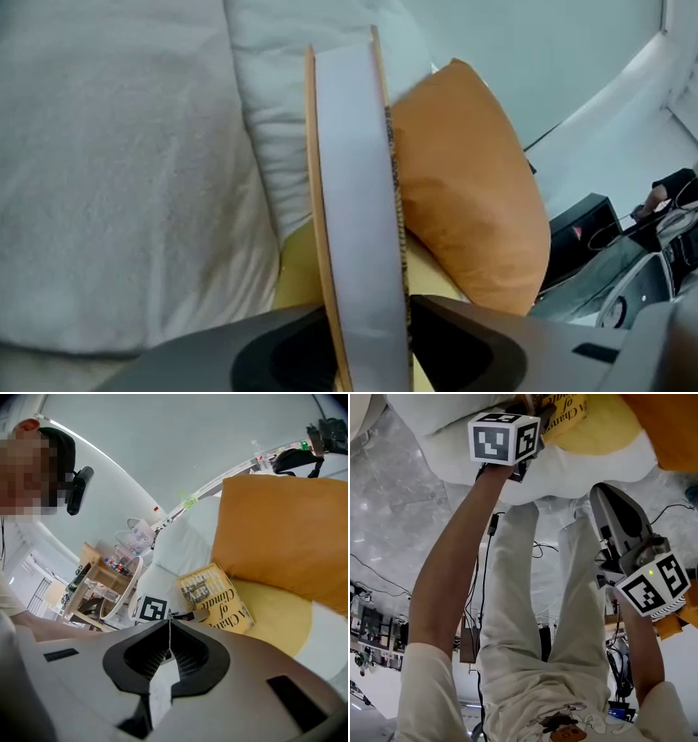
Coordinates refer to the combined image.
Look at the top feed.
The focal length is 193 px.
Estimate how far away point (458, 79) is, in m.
0.313
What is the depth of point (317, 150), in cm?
8.0
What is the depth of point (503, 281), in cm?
29.4
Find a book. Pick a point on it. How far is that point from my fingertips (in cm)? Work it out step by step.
Where the fingertips would meet: pixel (385, 295), depth ≈ 11.0 cm
Book: pixel (360, 254), depth ≈ 7.7 cm
Ahead = object depth - fingertip depth = 7.7 - 11.0 = -3.3 cm
Right of the fingertips ≈ -1.3 cm
Down from the fingertips ≈ -3.4 cm
Total distance = √(ahead² + right² + down²) = √((-3.3)² + (-1.3)² + (-3.4)²) = 4.9 cm
